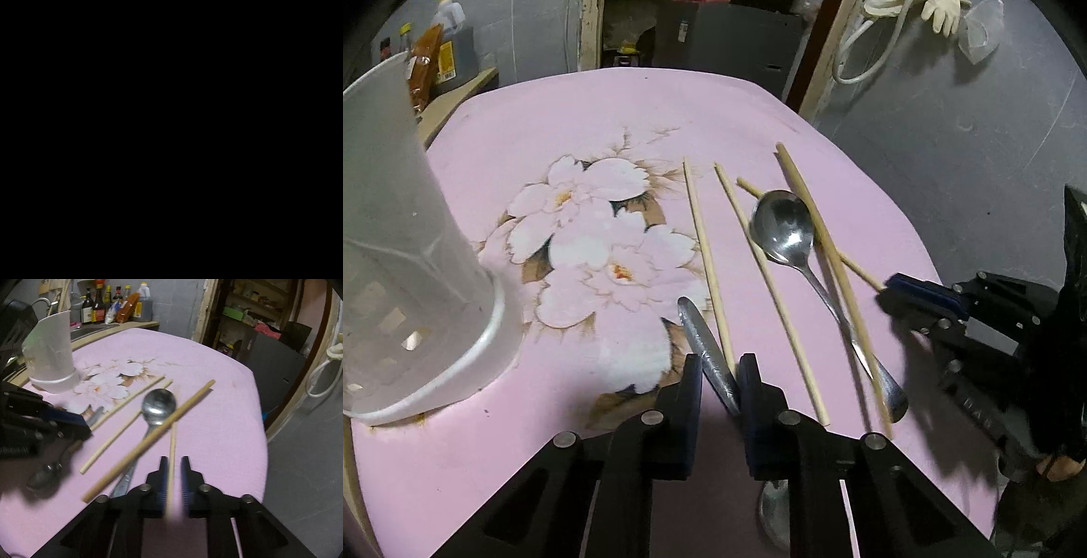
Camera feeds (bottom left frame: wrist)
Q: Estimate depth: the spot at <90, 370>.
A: 22.7 centimeters
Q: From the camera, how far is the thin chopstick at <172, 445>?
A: 14.2 centimeters
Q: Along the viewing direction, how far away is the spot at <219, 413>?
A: 18.9 centimeters
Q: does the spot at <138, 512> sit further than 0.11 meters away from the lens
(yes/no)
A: no
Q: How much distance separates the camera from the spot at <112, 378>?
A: 21.1 centimeters
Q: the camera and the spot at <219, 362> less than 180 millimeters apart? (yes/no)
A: no
